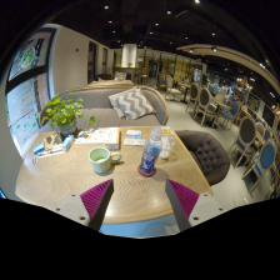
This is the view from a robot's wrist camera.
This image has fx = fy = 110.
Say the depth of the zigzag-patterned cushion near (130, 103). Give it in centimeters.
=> about 136.7 cm
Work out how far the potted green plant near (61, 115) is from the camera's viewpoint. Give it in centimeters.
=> about 52.4 cm
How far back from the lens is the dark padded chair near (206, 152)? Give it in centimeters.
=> about 89.9 cm
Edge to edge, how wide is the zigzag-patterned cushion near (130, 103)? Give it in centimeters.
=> about 46.2 cm
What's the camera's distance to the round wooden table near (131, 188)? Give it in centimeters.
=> about 43.3 cm
